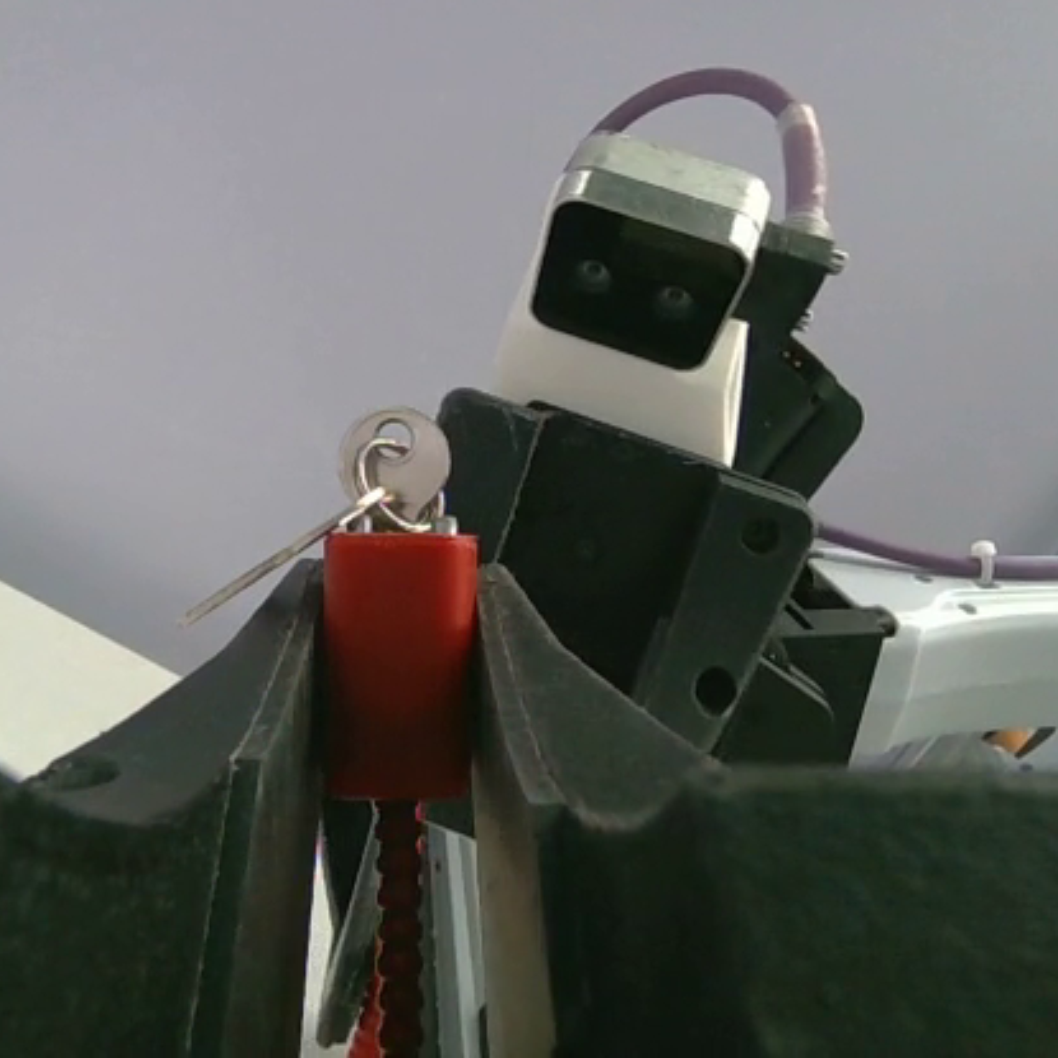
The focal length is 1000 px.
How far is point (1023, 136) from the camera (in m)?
0.621
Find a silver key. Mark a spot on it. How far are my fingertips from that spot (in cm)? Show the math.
Where the fingertips would meet: at (395, 583), depth ≈ 14.9 cm
Silver key: at (396, 447), depth ≈ 12.8 cm
Forward = object depth - fingertip depth = 12.8 - 14.9 = -2.1 cm
Right of the fingertips ≈ 0.1 cm
Down from the fingertips ≈ -2.0 cm
Straight-line distance = sqrt(forward^2 + right^2 + down^2) = sqrt((-2.1)^2 + 0.1^2 + (-2.0)^2) = 2.9 cm
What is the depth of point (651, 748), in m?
0.081
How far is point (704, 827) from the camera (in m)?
0.039
